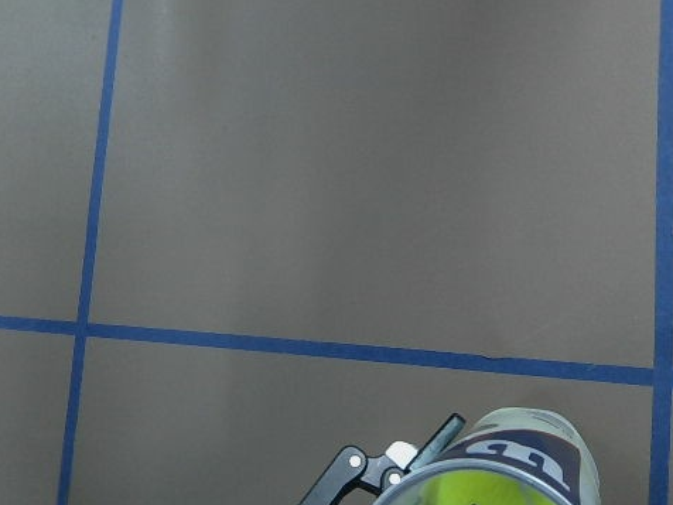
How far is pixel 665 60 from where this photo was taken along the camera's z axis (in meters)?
0.377

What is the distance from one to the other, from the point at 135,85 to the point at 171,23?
5.4cm

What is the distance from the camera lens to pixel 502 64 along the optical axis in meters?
0.411

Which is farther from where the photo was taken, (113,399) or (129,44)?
(129,44)

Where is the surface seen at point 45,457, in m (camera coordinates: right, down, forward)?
(-0.216, 0.153, 0.493)

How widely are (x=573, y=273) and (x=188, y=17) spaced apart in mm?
335

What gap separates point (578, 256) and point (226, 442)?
0.260m

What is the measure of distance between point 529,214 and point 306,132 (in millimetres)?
162

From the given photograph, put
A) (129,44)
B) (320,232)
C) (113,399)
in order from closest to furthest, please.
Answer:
(320,232) → (113,399) → (129,44)

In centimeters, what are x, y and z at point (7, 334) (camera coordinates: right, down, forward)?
(-25.5, 6.4, 52.1)

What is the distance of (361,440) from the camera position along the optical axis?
411 millimetres

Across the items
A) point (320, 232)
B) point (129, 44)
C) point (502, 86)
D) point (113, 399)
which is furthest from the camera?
point (129, 44)

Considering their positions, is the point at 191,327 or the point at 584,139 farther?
the point at 191,327

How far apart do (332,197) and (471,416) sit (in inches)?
6.63

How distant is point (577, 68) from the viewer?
0.394 meters

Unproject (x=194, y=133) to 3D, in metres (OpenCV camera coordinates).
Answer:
(-0.103, -0.086, 0.485)

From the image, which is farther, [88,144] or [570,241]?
[88,144]

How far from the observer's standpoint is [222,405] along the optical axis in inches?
17.66

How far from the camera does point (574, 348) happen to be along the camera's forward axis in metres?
0.372

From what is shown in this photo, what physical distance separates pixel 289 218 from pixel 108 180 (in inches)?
6.07

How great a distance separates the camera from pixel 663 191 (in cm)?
36.7

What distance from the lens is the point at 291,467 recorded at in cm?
42.4

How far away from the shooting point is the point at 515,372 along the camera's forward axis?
1.255 ft
